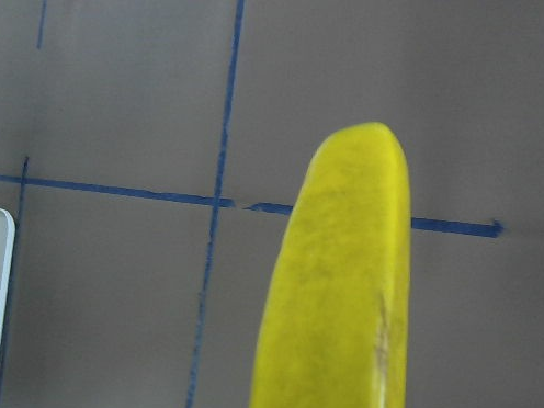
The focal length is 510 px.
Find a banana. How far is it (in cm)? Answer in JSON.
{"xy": [327, 389], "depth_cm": 11.4}
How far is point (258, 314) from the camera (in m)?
0.550
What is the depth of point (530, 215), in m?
0.409
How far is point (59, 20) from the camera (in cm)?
76.8
